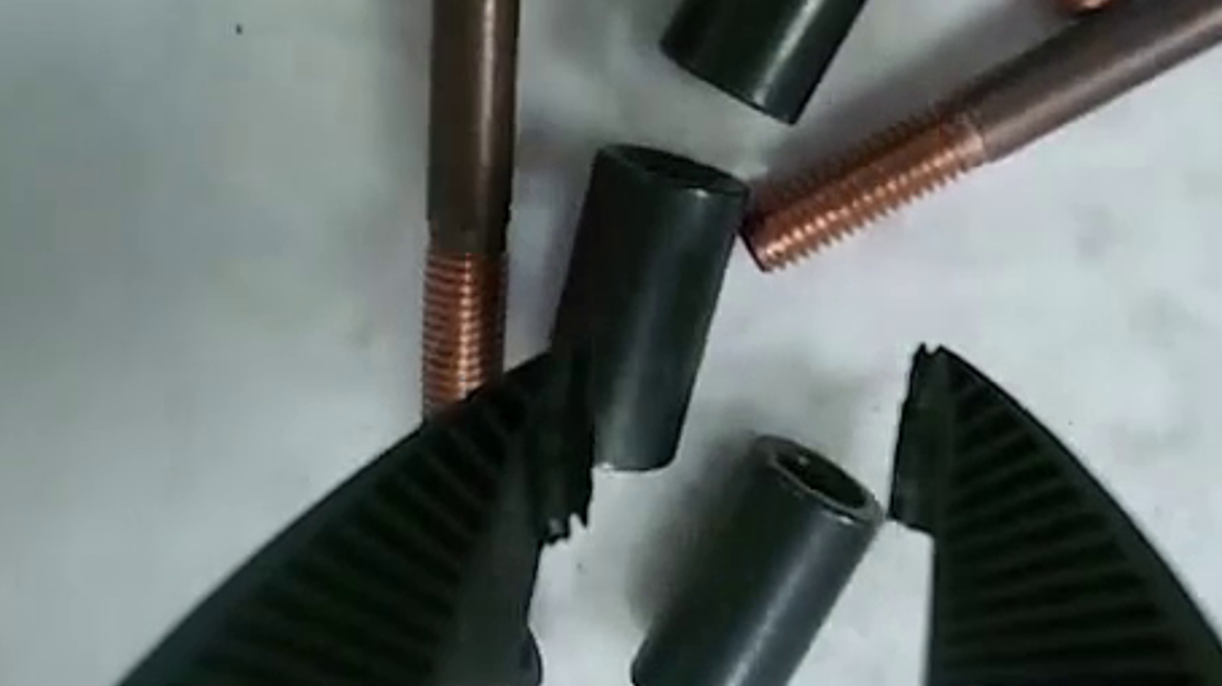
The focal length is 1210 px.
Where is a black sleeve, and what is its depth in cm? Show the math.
Pixel: (760, 593)
Edges: (693, 565), (817, 631)
Size in pixels = √((817 - 693)² + (631 - 565)²) = 140 px
Real size ≈ 1.6 cm
Distance from the camera = focal length · real size / size in pixels = 1210 · 1.6 / 140 = 13.8 cm
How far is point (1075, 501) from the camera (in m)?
0.104
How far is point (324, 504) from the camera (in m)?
0.106
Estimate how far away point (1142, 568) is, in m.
0.095
